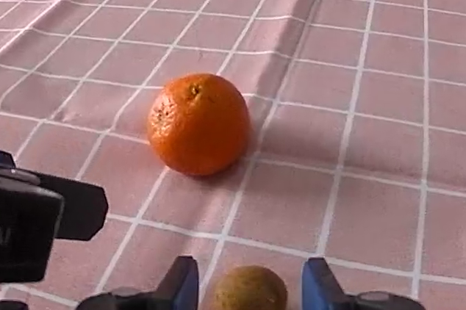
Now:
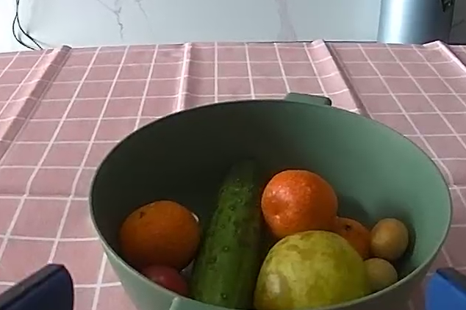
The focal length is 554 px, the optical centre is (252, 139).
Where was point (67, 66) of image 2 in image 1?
out of view
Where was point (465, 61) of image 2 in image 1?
out of view
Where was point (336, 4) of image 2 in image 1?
out of view
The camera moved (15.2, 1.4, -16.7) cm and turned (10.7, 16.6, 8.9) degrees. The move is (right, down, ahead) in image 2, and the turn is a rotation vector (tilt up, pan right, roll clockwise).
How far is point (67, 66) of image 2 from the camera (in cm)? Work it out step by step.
In image 1: out of view, so can't triangulate
Depth by eye ≈ 65.1 cm
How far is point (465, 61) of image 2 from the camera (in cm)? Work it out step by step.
In image 1: out of view, so can't triangulate
Depth by eye ≈ 68.5 cm
